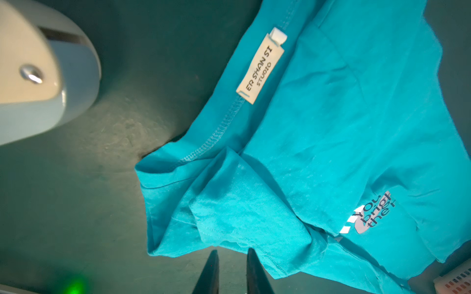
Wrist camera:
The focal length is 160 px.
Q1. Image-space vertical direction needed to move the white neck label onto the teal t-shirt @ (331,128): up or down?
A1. down

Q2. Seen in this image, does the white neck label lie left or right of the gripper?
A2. right

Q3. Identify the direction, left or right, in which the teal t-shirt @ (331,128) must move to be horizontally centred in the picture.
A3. left

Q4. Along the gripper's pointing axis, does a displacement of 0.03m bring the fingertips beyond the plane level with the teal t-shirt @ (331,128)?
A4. no

